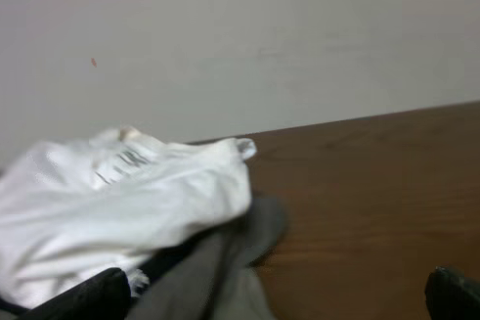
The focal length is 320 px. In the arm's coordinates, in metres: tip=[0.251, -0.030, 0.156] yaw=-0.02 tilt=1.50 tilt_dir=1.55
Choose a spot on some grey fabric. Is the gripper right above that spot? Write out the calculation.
Grey fabric: pixel (166, 319)
Going straight down, the gripper lands: below the image
Error right in the image ~ -0.081 m
Error up in the image ~ 0.066 m
Image right, in the arm's axes = (cos(yaw), sin(yaw)) = (cos(-0.02), sin(-0.02)) = (1.000, -0.020)
Image up, in the arm's axes = (-sin(yaw), cos(yaw)) = (0.020, 1.000)
Move = error right * image right + error up * image up = -0.081 * (1.000, -0.020) + 0.066 * (0.020, 1.000) = (-0.080, 0.068) m
Goal = tip + move = (0.251, -0.030) + (-0.080, 0.068) = (0.171, 0.038) m
Length of the move = sqrt((-0.080)**2 + 0.068**2) = 0.105 m
Lined up (within 0.02 m)? 0.105 >= 0.02, so no
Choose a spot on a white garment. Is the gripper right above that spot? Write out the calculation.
White garment: pixel (99, 200)
Going straight down, the gripper lands: below the image
Error right in the image ~ -0.129 m
Error up in the image ~ 0.116 m
Image right, in the arm's axes = (cos(yaw), sin(yaw)) = (cos(-0.02), sin(-0.02)) = (1.000, -0.020)
Image up, in the arm's axes = (-sin(yaw), cos(yaw)) = (0.020, 1.000)
Move = error right * image right + error up * image up = -0.129 * (1.000, -0.020) + 0.116 * (0.020, 1.000) = (-0.127, 0.119) m
Goal = tip + move = (0.251, -0.030) + (-0.127, 0.119) = (0.124, 0.089) m
Length of the move = sqrt((-0.127)**2 + 0.119**2) = 0.174 m
Lined up (within 0.02 m)? 0.174 >= 0.02, so no
